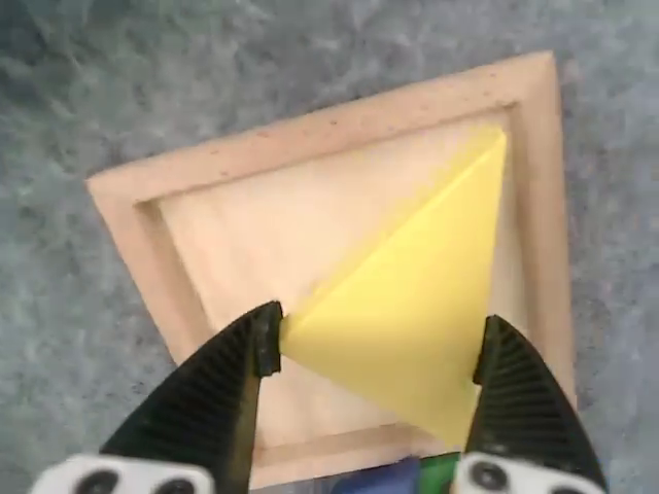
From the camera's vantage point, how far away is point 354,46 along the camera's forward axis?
12.5 centimetres

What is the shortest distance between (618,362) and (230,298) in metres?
0.138

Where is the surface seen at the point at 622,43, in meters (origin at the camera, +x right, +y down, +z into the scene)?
(0.079, -0.052, 0.124)

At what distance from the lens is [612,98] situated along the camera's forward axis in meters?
0.129

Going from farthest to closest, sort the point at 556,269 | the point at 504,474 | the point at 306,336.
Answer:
the point at 556,269 > the point at 306,336 > the point at 504,474

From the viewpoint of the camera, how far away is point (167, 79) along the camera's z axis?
0.413 feet

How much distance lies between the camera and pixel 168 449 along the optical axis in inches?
3.09

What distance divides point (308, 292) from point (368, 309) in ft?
0.132

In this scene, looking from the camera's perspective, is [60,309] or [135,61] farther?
[60,309]

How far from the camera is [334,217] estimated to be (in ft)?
0.468

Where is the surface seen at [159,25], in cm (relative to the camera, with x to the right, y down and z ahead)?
(-4.2, -5.6, 12.1)

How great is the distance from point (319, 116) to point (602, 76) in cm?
7.8

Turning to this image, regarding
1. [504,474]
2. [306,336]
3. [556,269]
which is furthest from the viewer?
[556,269]

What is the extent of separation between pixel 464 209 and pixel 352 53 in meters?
0.053

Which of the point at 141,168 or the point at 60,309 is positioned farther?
the point at 60,309

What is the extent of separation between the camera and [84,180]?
133 mm

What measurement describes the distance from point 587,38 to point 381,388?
0.349ft

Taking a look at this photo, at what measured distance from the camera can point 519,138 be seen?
125mm

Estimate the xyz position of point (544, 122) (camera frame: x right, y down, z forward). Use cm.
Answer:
(5.8, -3.1, 12.3)

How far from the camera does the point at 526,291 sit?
14.6 centimetres

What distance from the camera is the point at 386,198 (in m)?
0.140

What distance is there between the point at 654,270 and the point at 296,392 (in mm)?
125

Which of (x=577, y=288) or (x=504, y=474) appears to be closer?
(x=504, y=474)
